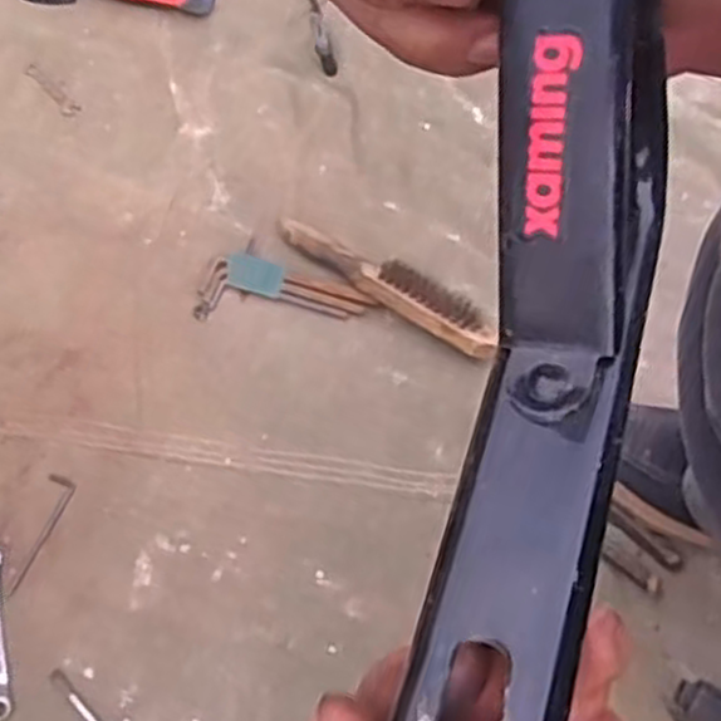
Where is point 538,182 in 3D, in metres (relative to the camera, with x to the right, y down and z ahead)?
(0.039, -0.040, 0.212)

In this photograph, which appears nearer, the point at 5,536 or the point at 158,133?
the point at 5,536

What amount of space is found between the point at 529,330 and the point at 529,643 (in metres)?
0.069

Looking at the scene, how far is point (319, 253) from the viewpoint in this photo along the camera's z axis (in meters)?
0.961

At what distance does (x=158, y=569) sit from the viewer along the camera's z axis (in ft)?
2.643

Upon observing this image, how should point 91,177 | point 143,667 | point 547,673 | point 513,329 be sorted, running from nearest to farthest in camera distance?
point 547,673 < point 513,329 < point 143,667 < point 91,177

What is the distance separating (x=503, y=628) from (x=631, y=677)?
61.1 centimetres

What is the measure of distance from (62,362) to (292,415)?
0.239m

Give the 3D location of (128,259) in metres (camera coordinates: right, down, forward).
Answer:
(-0.244, -0.106, 0.979)

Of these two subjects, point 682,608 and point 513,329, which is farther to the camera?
point 682,608

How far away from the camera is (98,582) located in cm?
79.7

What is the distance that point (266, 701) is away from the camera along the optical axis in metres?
0.753

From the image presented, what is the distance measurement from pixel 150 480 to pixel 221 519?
0.077m

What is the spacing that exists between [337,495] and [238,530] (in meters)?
0.091

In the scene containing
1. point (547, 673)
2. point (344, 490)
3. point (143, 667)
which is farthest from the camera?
point (344, 490)

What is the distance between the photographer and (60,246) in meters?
0.990

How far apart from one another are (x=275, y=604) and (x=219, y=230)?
40.8 cm

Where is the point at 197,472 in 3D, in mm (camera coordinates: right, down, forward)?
(-146, 100, 852)

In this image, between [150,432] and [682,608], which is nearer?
[682,608]

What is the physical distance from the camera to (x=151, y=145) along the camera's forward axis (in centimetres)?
106.4

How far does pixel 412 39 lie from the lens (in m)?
0.226

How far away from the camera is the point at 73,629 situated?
2.541ft

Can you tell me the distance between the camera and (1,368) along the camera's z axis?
91.3 cm
